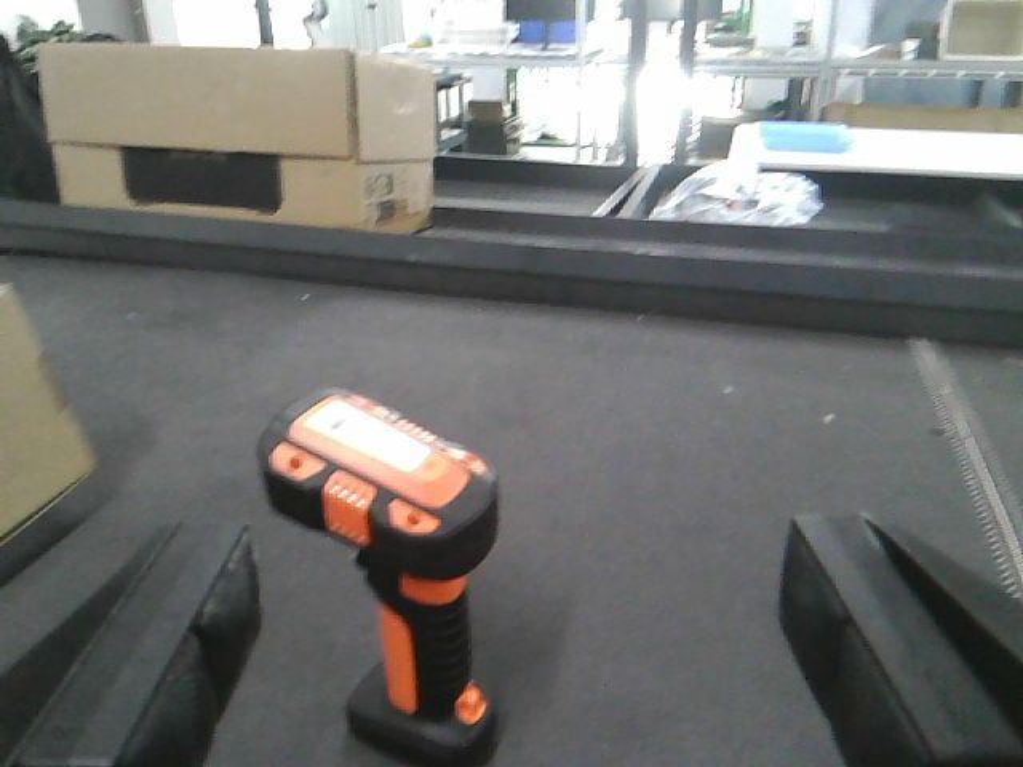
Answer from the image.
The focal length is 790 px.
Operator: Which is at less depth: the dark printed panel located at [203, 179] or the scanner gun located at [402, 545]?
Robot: the scanner gun
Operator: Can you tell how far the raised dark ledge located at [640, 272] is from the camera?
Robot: 93.3 centimeters
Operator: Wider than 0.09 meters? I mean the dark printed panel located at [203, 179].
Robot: no
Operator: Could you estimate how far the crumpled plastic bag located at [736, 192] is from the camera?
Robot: 156.2 centimeters
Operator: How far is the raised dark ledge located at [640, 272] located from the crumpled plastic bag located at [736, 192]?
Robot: 72.7 centimeters
